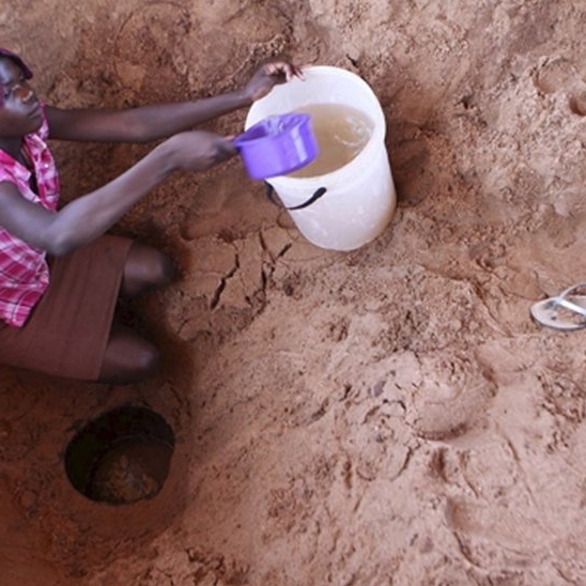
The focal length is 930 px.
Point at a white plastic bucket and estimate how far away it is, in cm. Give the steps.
Position in the image: (343, 187)
Edge pixels: (313, 66), (353, 249)
Size in the image = sqrt((353 - 313)^2 + (249 - 66)^2) = 187 px
True size: about 40.7 cm
Distance = focal length * true size / size in the image = 930 * 40.7 / 187 = 202.4 cm
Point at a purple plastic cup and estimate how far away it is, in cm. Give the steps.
Position in the image: (277, 144)
Edge pixels: (243, 157), (313, 134)
Size in the image = sqrt((313 - 243)^2 + (157 - 134)^2) = 74 px
True size: about 13.8 cm
Distance = focal length * true size / size in the image = 930 * 13.8 / 74 = 173.4 cm
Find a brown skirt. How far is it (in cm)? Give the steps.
Position in the image: (62, 317)
Edge pixels: (8, 364), (130, 243)
Size in the image = sqrt((130 - 8)^2 + (364 - 243)^2) = 172 px
True size: about 39.8 cm
Distance = focal length * true size / size in the image = 930 * 39.8 / 172 = 215.2 cm
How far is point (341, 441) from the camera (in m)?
1.843
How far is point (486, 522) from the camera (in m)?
1.597
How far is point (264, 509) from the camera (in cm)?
185.4
